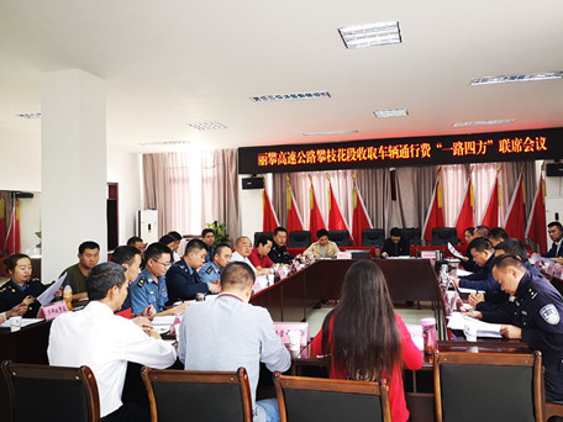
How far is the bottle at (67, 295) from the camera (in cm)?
372.3
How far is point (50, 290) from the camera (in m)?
3.610
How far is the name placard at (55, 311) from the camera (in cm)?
360.1
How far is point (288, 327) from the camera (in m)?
2.934
